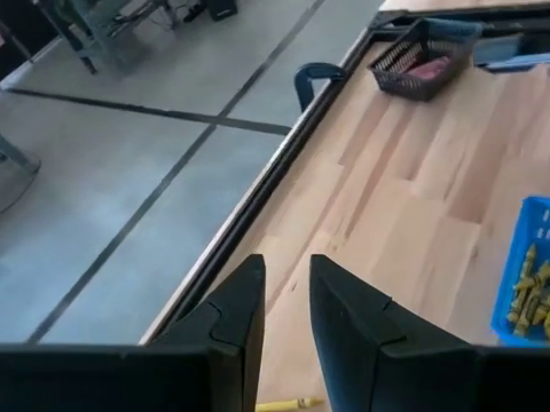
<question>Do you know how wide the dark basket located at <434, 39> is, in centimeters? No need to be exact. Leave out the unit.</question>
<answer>16</answer>
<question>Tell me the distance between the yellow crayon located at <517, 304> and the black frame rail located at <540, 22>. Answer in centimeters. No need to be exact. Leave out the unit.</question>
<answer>50</answer>
